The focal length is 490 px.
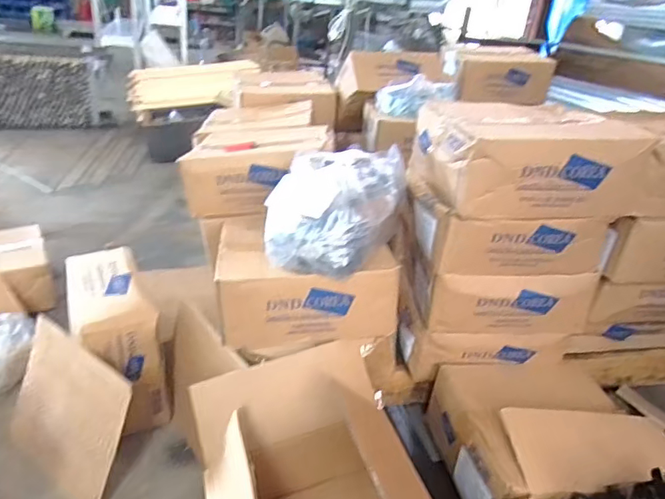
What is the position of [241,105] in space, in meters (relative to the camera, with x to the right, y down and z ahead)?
(-0.294, -0.465, 1.591)

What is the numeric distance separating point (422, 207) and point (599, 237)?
327 millimetres

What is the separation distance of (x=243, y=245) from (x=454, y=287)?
0.41 meters

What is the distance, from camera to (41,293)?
1.34m

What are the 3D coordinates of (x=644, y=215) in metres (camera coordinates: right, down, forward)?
(0.556, -0.061, 0.882)

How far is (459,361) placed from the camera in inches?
37.58

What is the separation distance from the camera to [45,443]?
930mm

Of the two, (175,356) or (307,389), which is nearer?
(307,389)

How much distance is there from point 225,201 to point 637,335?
0.98 metres

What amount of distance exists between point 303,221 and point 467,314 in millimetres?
357

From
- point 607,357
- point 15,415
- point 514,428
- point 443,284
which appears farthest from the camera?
point 607,357

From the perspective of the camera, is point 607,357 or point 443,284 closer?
point 443,284

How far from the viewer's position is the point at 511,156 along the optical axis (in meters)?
0.76

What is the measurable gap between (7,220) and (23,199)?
21.3 centimetres

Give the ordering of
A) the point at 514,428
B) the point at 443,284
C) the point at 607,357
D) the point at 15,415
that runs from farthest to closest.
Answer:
the point at 607,357
the point at 15,415
the point at 443,284
the point at 514,428

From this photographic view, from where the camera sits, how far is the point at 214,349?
1036 millimetres

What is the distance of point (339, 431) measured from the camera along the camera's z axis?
0.86 m

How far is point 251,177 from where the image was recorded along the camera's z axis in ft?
3.41

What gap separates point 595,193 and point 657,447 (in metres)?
0.43

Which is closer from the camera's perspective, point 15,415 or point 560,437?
point 560,437

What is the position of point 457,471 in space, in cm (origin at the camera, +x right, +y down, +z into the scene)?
(21.6, 38.1, 85.0)

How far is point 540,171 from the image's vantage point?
2.557ft

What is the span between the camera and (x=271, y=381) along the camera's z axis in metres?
0.85
